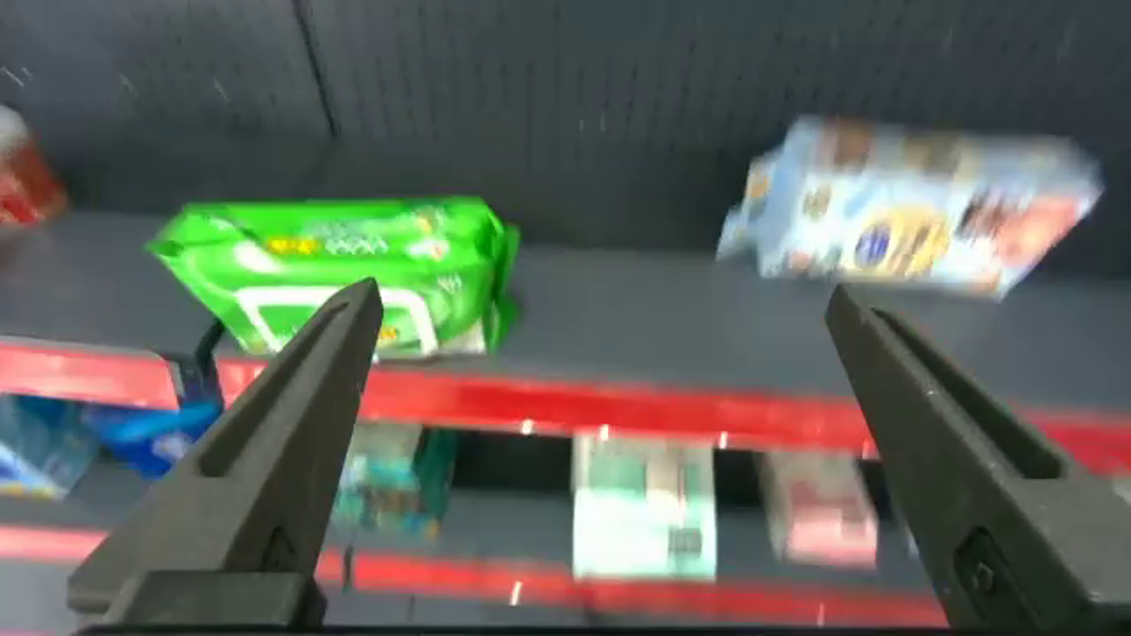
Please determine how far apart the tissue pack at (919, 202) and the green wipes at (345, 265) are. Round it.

approximately 15 in

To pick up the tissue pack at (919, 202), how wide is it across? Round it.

approximately 5 in

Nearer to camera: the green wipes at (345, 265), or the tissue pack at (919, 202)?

the green wipes

